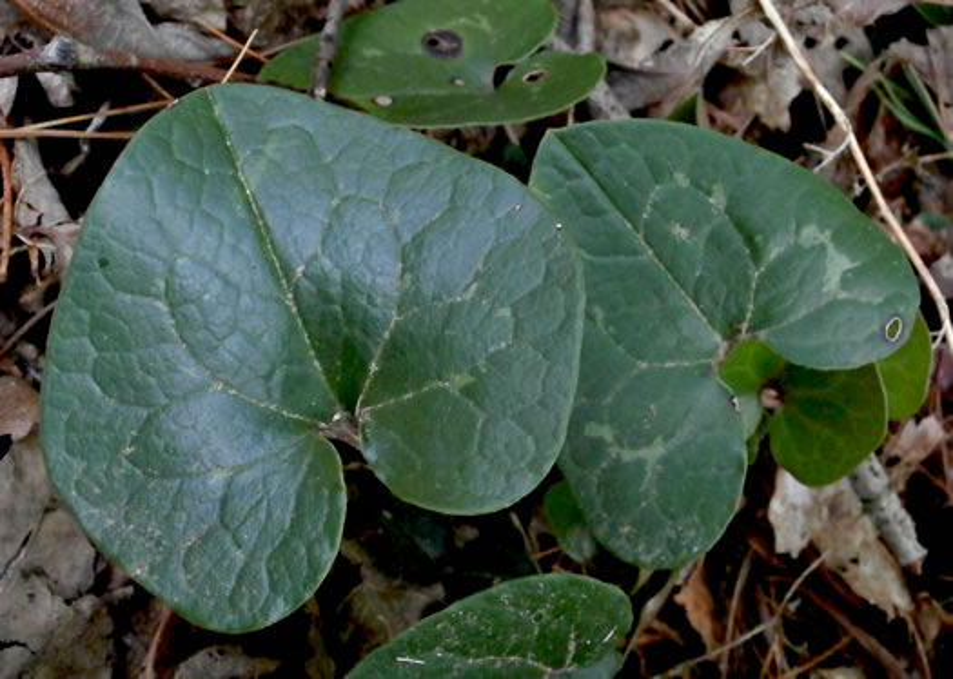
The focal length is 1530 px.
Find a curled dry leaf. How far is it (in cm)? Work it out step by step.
Position in the image: (839, 540)
Endpoints: (776, 482), (912, 607)
Size in pixels = sqrt((912 - 776)^2 + (607 - 482)^2) = 185 px
Real size ≈ 3.1 cm
Distance from the camera = focal length * real size / size in pixels = 1530 * 3.1 / 185 = 25.6 cm
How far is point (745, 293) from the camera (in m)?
0.219
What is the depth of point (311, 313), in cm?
20.0
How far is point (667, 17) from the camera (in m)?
0.276
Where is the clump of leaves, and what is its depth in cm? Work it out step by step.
Position in the image: (451, 340)
Endpoints: (51, 369), (915, 304)
Size in pixels = sqrt((915 - 51)^2 + (369 - 304)^2) = 866 px
Real size ≈ 11.3 cm
Distance from the camera = focal length * real size / size in pixels = 1530 * 11.3 / 866 = 20.0 cm
